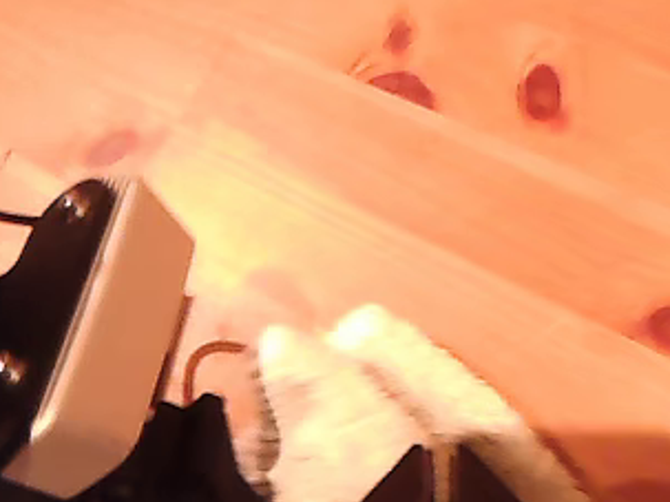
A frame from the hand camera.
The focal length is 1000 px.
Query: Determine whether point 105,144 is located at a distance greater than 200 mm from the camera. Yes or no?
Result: Yes.
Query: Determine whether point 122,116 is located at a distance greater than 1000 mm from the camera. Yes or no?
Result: No.
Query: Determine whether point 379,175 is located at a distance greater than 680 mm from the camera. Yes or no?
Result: No.
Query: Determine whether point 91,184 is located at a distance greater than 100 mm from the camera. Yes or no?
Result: Yes.
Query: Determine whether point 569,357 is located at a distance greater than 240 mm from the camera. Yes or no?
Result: Yes.
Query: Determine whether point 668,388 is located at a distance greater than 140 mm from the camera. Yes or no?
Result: Yes.
